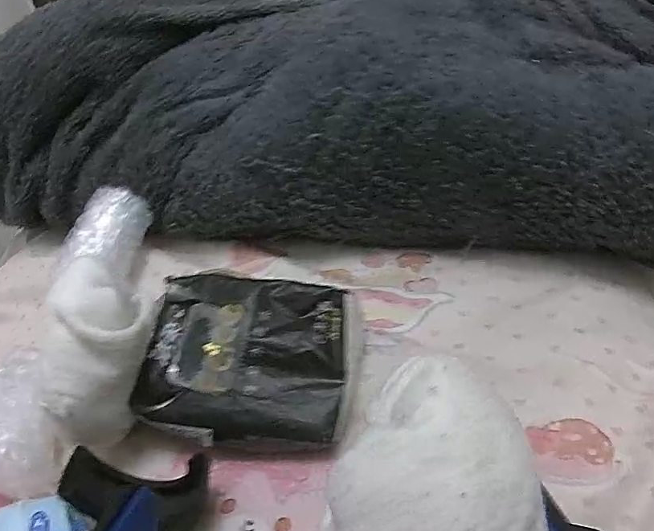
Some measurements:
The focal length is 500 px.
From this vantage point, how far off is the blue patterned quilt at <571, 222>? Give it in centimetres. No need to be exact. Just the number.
Not in view

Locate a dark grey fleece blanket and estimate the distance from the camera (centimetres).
<452, 85>, 17 centimeters

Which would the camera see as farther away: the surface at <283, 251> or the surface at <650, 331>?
surface at <283, 251>

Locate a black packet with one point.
<251, 358>

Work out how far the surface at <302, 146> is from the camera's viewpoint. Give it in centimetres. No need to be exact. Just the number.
20

